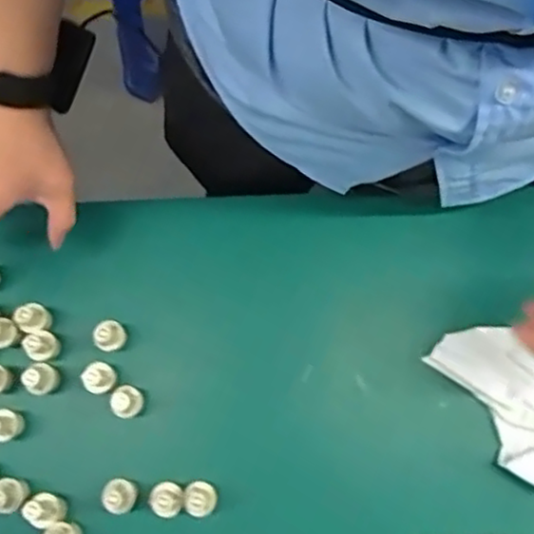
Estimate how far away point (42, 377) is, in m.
0.534
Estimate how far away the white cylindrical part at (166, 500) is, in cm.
51.5
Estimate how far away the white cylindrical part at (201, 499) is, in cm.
51.6
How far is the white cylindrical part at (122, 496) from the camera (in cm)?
51.6
